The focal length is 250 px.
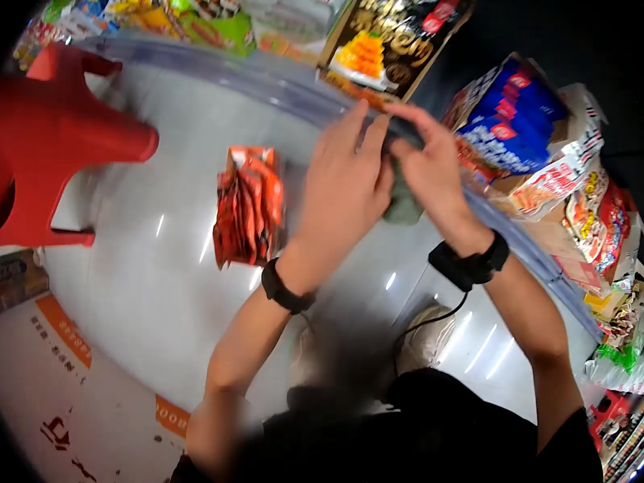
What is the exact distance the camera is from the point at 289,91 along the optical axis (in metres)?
0.329

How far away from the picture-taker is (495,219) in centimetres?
35.3

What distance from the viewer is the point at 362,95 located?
266 millimetres

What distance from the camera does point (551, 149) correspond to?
0.627 feet

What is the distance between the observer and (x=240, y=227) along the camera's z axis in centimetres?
34.8

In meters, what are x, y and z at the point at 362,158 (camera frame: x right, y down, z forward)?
(0.036, -0.075, 0.215)

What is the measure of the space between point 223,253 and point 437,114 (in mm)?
374

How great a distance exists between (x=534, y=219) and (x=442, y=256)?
185 millimetres

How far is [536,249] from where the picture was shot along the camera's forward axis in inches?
14.03

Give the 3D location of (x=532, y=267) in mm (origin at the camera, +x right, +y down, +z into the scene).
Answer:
(467, 58, 401)

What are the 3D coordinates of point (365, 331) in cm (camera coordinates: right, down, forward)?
(9.7, 20.3, 52.8)

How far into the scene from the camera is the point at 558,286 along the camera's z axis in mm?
397

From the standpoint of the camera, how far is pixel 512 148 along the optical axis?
207 millimetres

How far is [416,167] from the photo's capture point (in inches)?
8.39

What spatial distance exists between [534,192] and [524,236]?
0.460 ft
